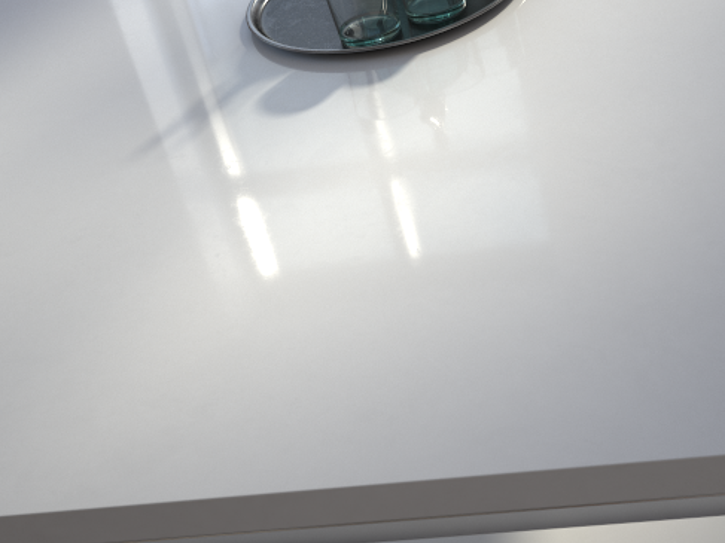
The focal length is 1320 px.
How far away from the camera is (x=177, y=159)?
1.29 meters

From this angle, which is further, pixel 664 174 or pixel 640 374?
pixel 664 174

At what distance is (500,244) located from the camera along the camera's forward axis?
3.44 feet

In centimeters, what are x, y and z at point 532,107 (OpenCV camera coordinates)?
(16, -15, 121)

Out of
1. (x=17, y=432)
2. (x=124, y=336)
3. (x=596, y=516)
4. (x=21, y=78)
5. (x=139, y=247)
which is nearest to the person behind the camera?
(x=596, y=516)

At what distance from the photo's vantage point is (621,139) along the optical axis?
3.72ft

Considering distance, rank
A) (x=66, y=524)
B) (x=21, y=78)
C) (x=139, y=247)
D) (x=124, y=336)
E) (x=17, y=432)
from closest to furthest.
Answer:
1. (x=66, y=524)
2. (x=17, y=432)
3. (x=124, y=336)
4. (x=139, y=247)
5. (x=21, y=78)

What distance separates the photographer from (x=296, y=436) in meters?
0.92

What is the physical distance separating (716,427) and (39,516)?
0.45 meters

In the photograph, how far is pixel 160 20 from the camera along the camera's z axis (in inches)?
62.6

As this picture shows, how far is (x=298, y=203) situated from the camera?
1.17m

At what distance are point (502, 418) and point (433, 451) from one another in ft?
0.17

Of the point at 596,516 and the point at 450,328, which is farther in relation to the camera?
the point at 450,328

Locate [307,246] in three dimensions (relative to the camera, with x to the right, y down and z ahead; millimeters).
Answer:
(-45, -22, 1113)

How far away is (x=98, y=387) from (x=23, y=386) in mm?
66

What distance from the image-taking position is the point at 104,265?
3.82 ft

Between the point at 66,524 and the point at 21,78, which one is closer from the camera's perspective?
the point at 66,524

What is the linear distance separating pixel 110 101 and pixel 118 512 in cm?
63

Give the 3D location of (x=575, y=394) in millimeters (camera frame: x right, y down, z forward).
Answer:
(143, 83, 887)

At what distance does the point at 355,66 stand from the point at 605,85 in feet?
0.93

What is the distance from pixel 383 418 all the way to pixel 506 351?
10 cm

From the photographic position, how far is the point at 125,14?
1.63 meters

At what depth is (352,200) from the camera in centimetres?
116
